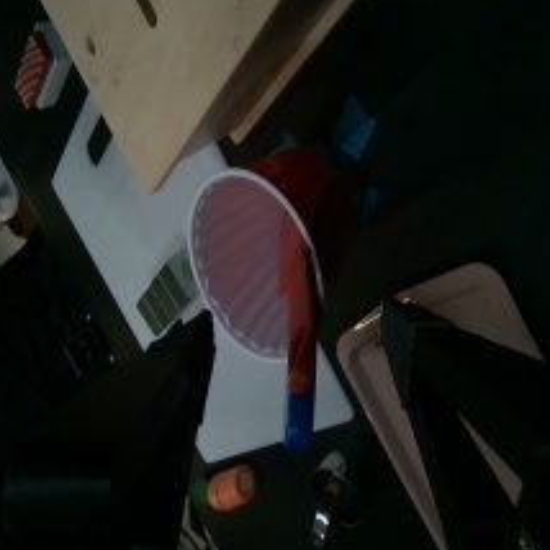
In the real scene, the point at <404, 214> and the point at <510, 88> are separated by 0.090 meters, point to point.
The point at <345, 422> appears at a camera distance of 0.406 meters.
The estimated depth of the point at <404, 214> from the camera is 0.298 meters.
Judging by eye, the point at <88, 245> is 0.558 meters from the camera.
The point at <510, 88> lies at roughly 0.237 meters from the camera.
